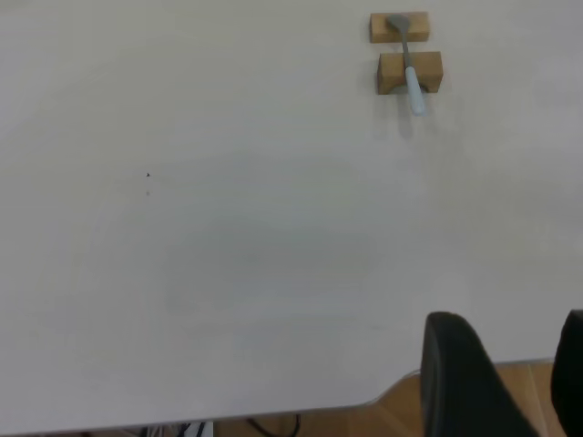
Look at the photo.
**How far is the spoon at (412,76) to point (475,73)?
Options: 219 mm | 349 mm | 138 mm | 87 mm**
87 mm

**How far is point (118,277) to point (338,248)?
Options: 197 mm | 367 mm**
197 mm

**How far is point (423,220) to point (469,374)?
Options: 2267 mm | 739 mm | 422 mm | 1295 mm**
422 mm

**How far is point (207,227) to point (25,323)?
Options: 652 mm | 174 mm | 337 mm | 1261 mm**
174 mm

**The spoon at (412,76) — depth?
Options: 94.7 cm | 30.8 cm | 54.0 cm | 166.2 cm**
54.0 cm

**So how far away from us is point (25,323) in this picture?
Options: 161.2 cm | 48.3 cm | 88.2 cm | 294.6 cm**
48.3 cm

